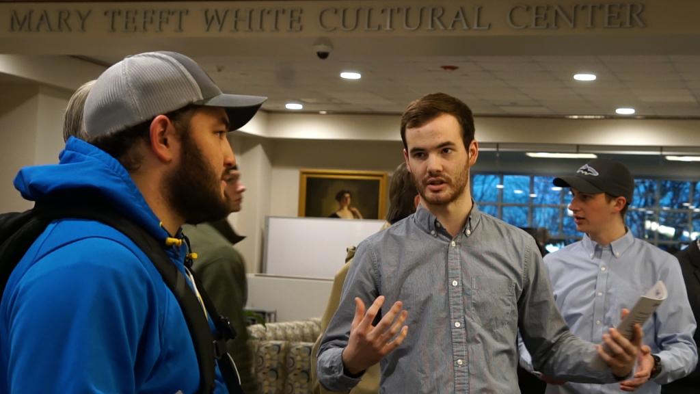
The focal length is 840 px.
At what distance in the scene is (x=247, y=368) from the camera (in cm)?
260

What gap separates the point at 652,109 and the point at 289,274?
568cm

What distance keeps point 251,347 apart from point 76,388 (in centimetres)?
171

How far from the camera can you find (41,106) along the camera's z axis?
28.8ft

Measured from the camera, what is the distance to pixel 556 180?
3.25m

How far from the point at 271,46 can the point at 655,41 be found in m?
2.77

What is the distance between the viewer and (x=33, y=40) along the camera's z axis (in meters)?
6.74

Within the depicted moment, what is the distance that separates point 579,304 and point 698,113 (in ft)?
30.0

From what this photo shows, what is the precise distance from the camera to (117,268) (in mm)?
1027

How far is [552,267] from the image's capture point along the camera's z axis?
3.04m

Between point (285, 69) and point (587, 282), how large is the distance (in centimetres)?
649

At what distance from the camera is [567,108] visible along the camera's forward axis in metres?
11.1

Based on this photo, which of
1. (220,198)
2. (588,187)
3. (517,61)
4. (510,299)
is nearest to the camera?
(220,198)

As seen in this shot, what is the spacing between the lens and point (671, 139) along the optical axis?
11.7m

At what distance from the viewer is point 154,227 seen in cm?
118

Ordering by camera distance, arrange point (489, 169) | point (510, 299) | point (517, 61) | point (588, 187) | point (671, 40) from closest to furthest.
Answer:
point (510, 299) → point (588, 187) → point (671, 40) → point (517, 61) → point (489, 169)

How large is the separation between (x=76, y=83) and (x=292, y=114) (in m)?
4.61

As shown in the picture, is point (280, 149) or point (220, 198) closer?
point (220, 198)

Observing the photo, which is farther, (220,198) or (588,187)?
(588,187)

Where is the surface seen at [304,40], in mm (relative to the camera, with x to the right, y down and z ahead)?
(-335, -1156, 6180)

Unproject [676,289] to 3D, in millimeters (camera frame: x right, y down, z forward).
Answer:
(1091, 307, 2803)

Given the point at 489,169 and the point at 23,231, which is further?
the point at 489,169

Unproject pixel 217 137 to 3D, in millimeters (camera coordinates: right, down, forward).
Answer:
(-205, -92, 1296)
